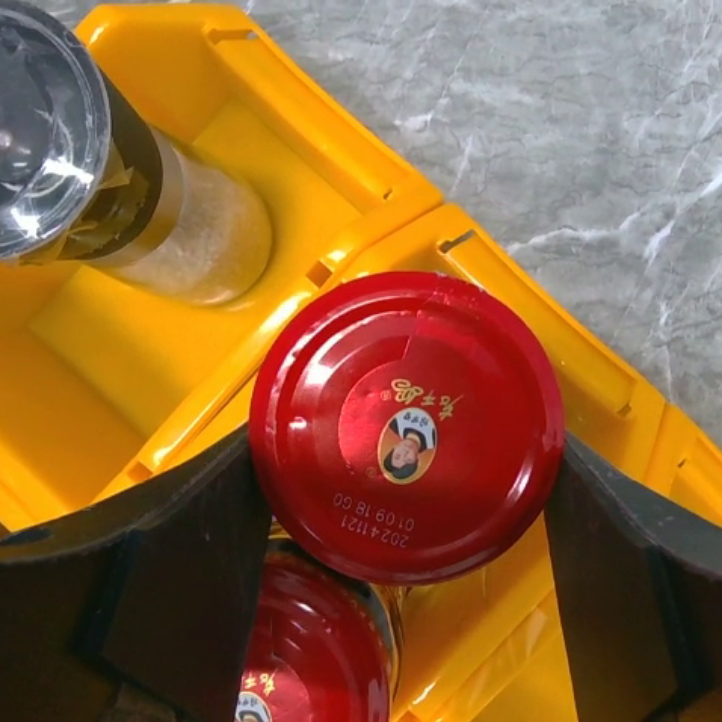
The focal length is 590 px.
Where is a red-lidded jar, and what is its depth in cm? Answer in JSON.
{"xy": [408, 422], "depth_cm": 13.0}
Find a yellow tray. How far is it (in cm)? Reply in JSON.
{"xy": [97, 384], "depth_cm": 26.9}
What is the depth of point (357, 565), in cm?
12.8
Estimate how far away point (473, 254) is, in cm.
22.7
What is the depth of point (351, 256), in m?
0.193
